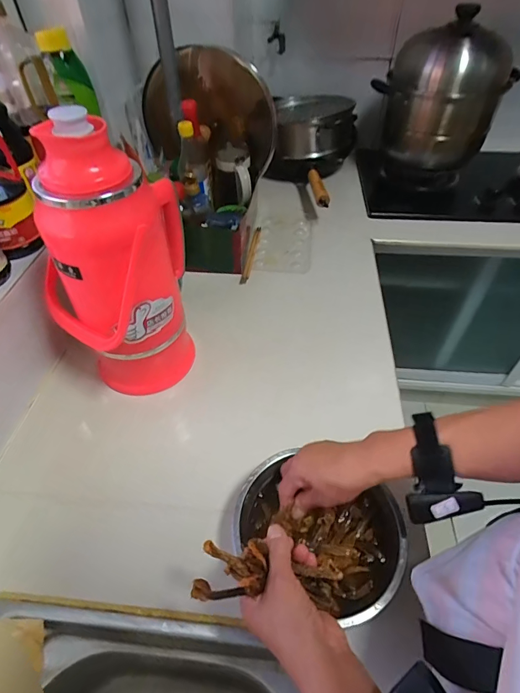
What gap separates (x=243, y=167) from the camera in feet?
2.792

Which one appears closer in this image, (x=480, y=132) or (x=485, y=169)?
(x=480, y=132)

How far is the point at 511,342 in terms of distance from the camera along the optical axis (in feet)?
4.053

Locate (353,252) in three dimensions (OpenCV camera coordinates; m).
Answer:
(0.209, -0.211, 0.878)

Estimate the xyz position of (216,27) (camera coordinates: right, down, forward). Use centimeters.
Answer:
(-10.2, -73.8, 90.3)

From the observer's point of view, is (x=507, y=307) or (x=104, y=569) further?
(x=507, y=307)

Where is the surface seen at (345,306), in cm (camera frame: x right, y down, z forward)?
(16.6, -7.8, 75.9)

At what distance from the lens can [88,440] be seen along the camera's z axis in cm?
58.6

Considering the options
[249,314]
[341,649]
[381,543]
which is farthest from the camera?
[249,314]

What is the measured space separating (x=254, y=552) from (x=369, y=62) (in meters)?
1.310

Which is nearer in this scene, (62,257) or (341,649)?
(341,649)

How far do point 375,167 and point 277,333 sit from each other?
0.675m

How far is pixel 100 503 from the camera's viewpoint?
1.770 ft

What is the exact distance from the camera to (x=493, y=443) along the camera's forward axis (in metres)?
0.349

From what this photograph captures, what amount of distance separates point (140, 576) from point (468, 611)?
0.358 metres

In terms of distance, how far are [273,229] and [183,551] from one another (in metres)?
0.723

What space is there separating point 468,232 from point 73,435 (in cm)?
95.3

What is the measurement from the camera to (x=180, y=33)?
95.7 cm

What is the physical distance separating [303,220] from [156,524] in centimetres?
76.3

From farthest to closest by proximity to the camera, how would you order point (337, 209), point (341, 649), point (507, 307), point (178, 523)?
point (507, 307) → point (337, 209) → point (178, 523) → point (341, 649)

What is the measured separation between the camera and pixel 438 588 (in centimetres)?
36.5

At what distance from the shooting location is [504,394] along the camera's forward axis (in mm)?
1365

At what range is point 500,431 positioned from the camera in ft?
1.141
